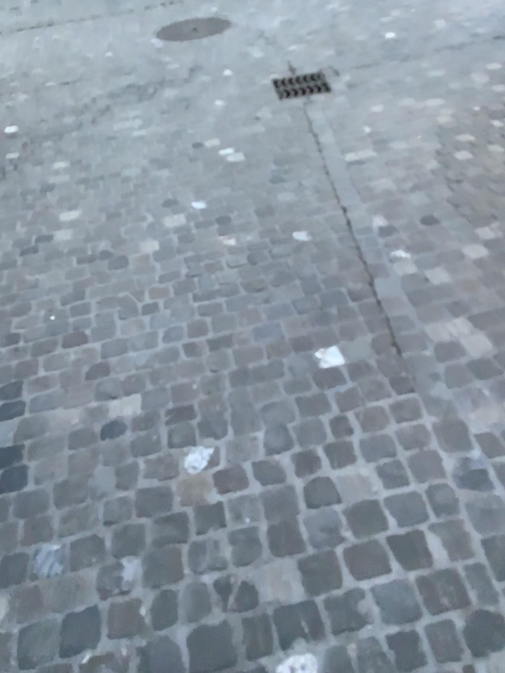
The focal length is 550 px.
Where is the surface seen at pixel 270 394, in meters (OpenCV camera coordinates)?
(0.06, 0.21, 1.76)

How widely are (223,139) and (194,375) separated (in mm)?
2126

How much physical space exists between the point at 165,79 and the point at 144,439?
394 cm

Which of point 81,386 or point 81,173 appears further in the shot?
point 81,173

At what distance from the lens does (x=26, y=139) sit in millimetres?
3924

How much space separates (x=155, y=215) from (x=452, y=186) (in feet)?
4.80

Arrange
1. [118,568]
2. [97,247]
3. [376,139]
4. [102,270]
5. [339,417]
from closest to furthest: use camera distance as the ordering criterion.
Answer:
[118,568] < [339,417] < [102,270] < [97,247] < [376,139]

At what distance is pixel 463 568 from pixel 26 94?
5017 millimetres

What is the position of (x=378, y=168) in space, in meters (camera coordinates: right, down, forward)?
(0.67, -0.85, 2.89)

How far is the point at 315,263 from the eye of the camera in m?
2.31

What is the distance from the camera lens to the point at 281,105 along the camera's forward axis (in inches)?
153

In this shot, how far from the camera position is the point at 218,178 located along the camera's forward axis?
3051mm

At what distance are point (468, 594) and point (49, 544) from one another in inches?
40.5

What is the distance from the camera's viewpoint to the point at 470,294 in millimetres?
2002

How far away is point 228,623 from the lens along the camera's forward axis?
1229 millimetres

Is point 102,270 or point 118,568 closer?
point 118,568

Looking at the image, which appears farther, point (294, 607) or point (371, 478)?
point (371, 478)

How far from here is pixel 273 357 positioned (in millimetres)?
1890

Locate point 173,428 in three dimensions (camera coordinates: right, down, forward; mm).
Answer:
(-239, 305, 1691)

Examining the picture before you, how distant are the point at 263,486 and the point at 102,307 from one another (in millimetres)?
1104

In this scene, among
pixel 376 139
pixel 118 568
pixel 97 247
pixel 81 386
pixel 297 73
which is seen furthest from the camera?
pixel 297 73

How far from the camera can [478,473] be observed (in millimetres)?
1446

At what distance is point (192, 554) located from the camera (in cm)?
136
